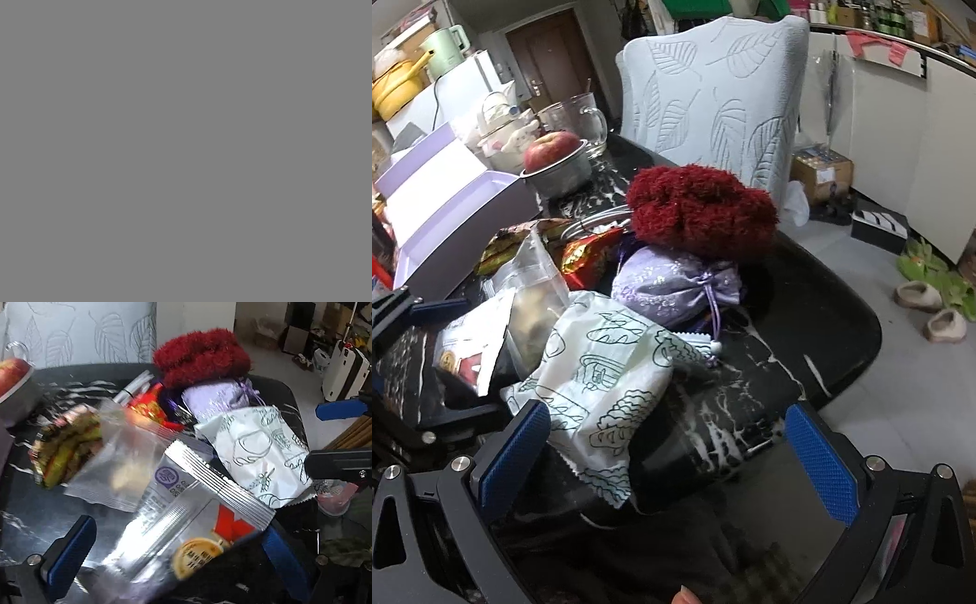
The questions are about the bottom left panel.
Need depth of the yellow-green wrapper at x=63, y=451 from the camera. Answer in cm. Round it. About 12cm
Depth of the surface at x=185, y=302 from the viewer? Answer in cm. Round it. About 111cm
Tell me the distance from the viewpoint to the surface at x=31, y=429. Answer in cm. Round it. About 19cm
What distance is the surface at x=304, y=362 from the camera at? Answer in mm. About 1747mm
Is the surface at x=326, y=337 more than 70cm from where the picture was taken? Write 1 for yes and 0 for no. 1
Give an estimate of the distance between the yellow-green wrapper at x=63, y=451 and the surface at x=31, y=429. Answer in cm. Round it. About 13cm
